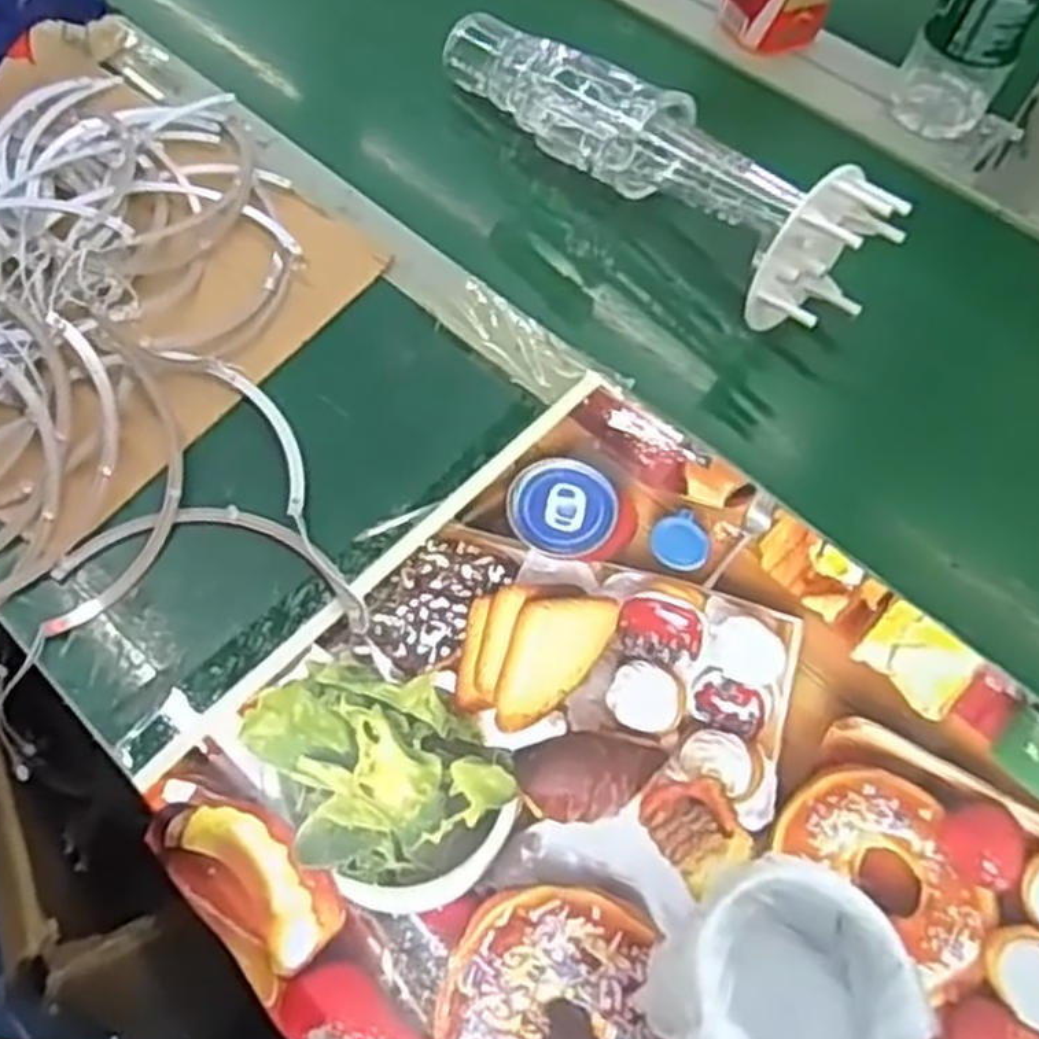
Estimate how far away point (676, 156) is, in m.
0.620
